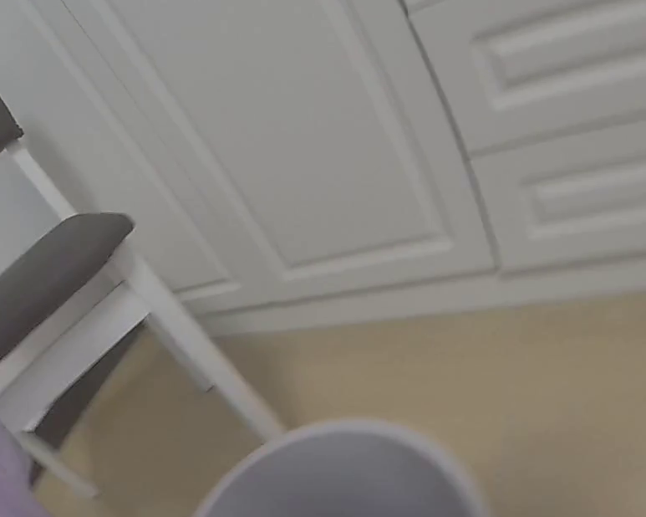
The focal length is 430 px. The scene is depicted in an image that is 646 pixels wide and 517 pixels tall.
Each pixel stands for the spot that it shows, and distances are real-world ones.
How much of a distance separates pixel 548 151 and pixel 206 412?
2.302ft

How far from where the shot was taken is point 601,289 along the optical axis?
593 millimetres

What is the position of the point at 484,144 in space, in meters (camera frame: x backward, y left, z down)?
(-0.517, -0.194, -0.137)

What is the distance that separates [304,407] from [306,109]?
17.82 inches

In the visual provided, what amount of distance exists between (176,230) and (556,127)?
2.028 ft

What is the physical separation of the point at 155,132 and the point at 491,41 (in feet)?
1.59

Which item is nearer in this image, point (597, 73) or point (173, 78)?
point (597, 73)

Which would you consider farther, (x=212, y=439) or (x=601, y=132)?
(x=212, y=439)

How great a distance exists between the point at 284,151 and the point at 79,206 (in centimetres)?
48.9

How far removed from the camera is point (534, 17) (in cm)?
41.2

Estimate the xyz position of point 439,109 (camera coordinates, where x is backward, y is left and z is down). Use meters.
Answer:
(-0.510, -0.139, -0.175)

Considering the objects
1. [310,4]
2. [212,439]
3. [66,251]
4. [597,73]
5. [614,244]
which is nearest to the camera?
[66,251]

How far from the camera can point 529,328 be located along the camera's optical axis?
0.62 m

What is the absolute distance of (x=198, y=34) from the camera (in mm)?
525

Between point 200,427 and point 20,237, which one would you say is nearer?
point 200,427

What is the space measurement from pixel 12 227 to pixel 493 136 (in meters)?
1.06

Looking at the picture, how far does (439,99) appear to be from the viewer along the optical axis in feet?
1.65

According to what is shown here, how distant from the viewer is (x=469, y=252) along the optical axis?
622 mm

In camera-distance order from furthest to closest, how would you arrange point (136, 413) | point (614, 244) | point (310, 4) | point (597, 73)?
1. point (136, 413)
2. point (614, 244)
3. point (310, 4)
4. point (597, 73)

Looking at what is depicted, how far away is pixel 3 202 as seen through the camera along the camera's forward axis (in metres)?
0.91

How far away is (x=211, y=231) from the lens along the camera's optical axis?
29.43 inches

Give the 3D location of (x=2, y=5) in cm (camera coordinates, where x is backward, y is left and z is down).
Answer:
(-53.9, 49.0, -43.8)

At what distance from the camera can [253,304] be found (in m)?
0.84
